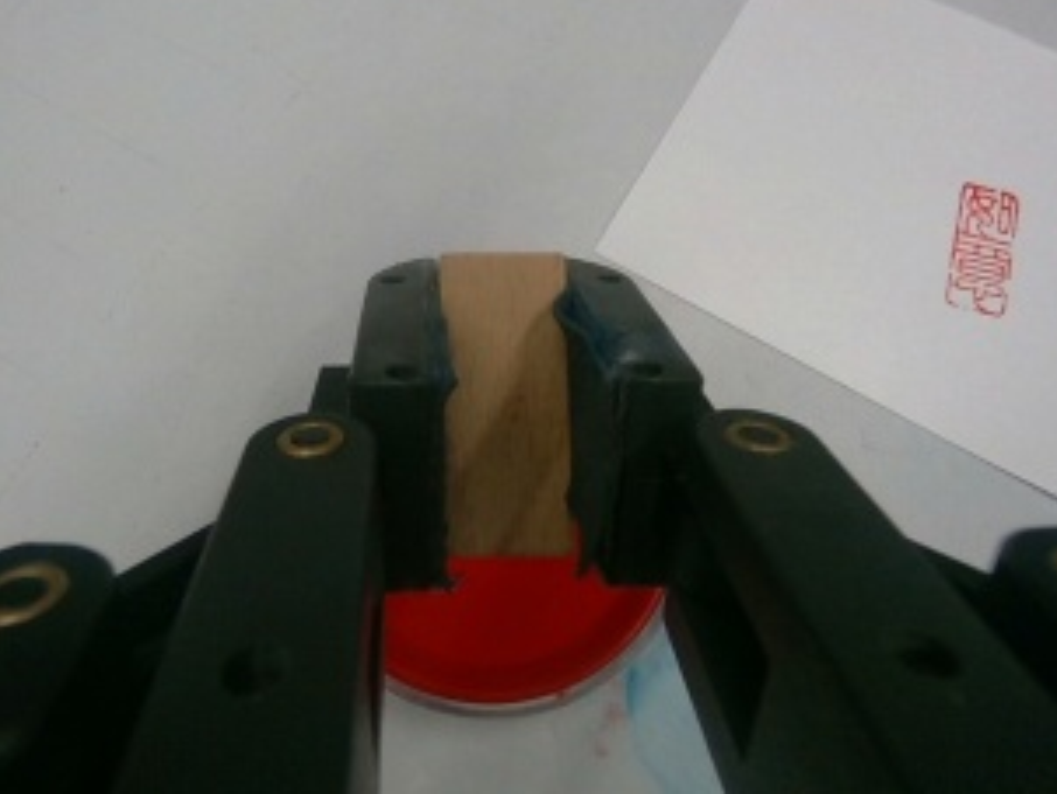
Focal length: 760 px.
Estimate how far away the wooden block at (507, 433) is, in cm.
10.0
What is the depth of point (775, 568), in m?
0.061
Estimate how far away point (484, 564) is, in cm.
14.7
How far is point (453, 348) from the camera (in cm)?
10.0
